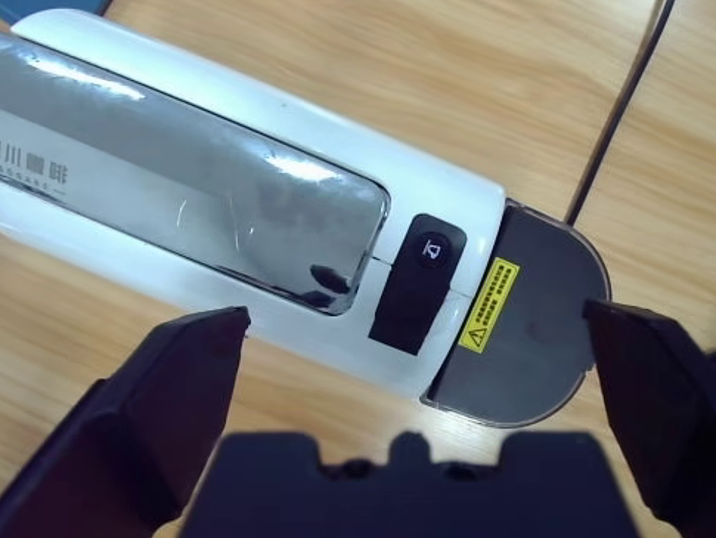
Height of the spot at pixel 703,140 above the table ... 0.0 cm
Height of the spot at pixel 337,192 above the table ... 22.0 cm
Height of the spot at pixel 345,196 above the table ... 22.0 cm
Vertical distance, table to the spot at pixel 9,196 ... 21.3 cm
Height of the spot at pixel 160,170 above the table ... 22.1 cm
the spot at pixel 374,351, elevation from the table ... 21.5 cm
